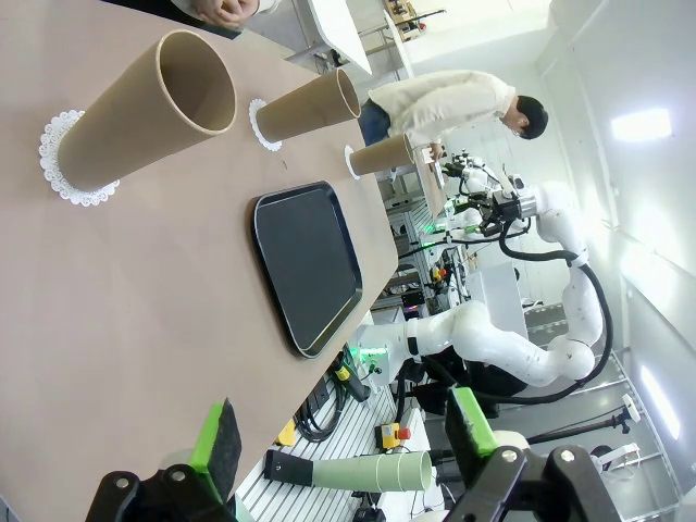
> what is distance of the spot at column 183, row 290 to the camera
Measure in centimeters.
39.9 cm
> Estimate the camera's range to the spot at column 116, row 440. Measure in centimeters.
27.2 cm
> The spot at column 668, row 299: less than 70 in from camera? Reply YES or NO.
NO
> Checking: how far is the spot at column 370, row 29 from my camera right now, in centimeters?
368.7 cm
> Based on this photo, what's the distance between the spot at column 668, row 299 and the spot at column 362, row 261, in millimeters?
3257 mm
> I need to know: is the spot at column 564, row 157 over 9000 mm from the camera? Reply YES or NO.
NO
